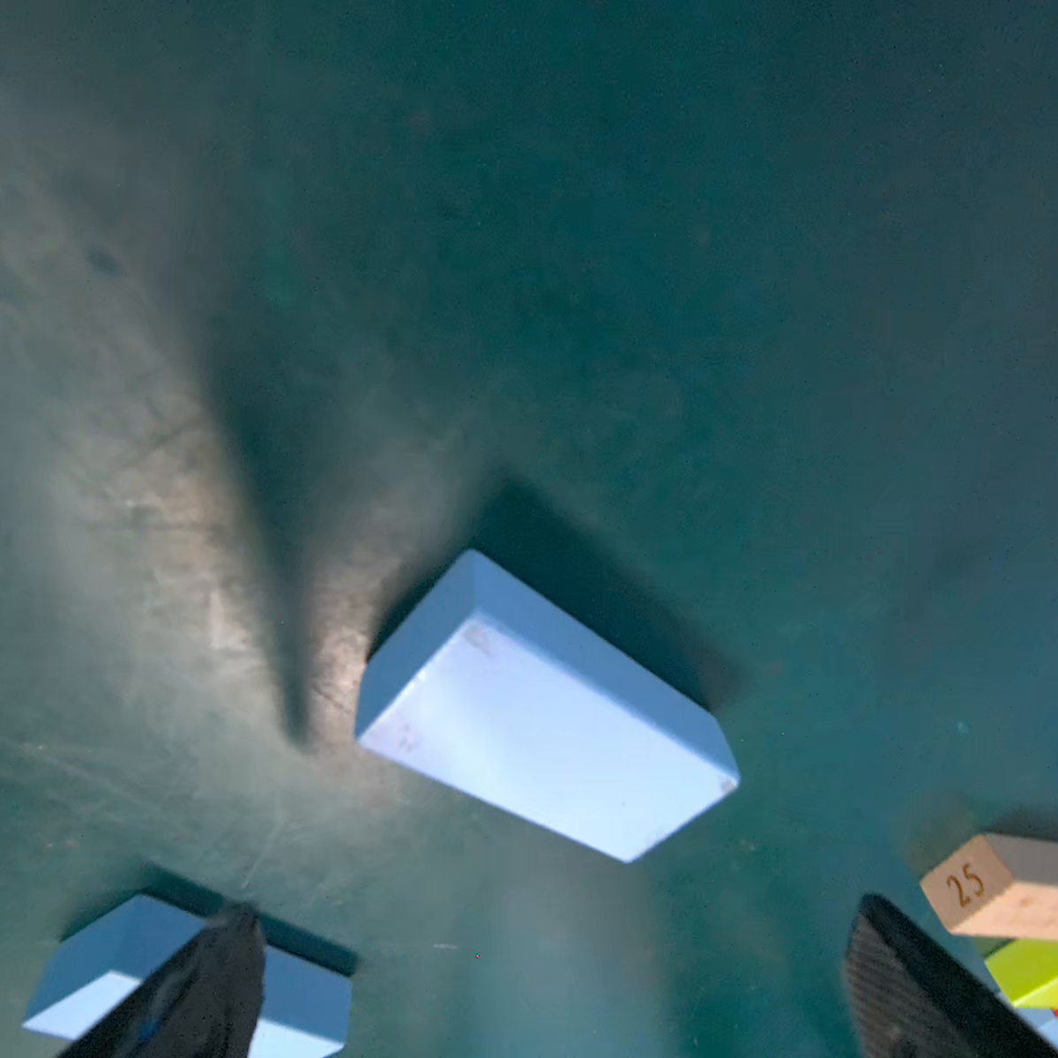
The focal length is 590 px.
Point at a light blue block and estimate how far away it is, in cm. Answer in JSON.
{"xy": [503, 699], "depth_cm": 8.3}
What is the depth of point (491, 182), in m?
0.060
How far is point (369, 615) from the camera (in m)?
0.090
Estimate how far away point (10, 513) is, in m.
0.073
